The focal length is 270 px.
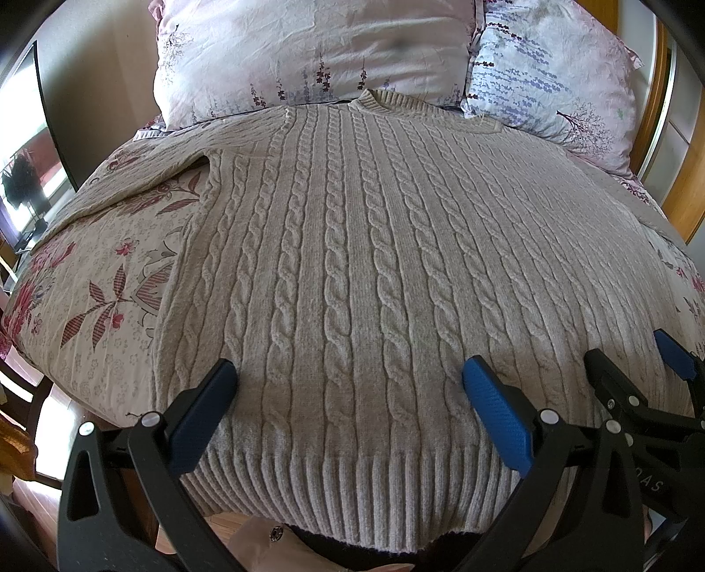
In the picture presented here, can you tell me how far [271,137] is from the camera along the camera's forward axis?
0.257m

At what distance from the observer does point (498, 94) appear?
292 millimetres

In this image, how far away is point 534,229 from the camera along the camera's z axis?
0.169 m

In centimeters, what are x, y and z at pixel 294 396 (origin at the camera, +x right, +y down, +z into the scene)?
(-2.4, 4.5, 10.4)

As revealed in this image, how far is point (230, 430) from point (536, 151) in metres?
0.441

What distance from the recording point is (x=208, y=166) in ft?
0.795

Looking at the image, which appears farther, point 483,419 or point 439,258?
point 439,258

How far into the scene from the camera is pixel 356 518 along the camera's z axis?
0.247ft

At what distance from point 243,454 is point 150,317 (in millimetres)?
104

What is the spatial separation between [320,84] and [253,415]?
40.6 cm

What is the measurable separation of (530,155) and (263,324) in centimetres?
36.3

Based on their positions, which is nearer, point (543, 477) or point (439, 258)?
point (543, 477)

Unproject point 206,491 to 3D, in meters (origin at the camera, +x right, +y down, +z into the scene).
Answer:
(-0.061, 0.085, 0.077)

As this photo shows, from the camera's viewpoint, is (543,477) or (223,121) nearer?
(543,477)

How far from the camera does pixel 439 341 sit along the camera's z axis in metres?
0.118

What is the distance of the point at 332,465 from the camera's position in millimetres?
87

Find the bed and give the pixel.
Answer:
[102,282]

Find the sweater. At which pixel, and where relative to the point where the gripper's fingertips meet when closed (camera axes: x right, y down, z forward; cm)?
[361,273], offset (0.6, -4.2, 1.1)

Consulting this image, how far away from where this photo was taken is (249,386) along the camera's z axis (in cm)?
10.5
